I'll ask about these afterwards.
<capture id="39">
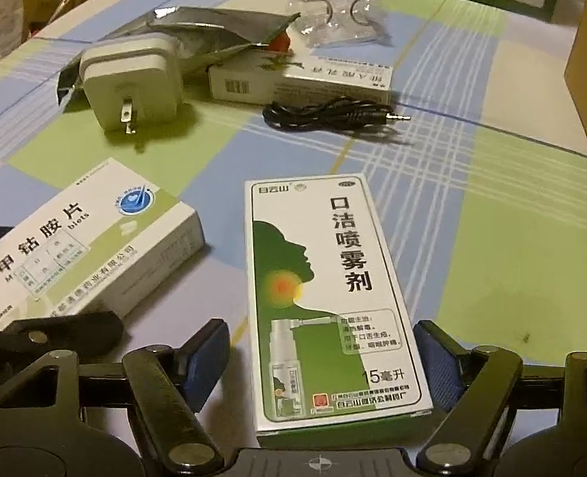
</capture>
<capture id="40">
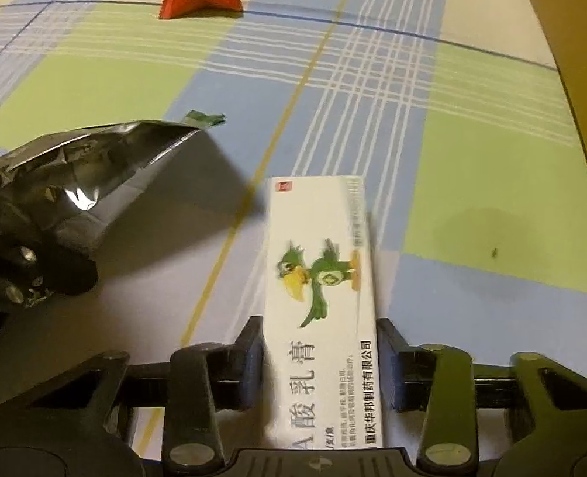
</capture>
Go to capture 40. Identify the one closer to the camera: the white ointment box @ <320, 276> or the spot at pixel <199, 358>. spot at pixel <199, 358>
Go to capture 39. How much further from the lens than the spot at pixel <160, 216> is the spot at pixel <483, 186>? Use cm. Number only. 4.0
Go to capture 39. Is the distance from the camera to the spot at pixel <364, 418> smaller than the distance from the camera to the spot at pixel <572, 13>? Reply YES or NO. YES
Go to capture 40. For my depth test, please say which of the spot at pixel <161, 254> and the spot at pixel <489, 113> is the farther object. spot at pixel <489, 113>
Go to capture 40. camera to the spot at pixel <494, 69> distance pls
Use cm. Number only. 23.9
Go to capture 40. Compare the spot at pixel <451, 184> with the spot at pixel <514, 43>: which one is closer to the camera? spot at pixel <451, 184>
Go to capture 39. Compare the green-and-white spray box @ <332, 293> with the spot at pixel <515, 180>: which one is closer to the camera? green-and-white spray box @ <332, 293>
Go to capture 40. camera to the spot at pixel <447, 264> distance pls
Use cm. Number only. 17.7
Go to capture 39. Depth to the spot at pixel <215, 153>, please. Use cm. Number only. 24.7
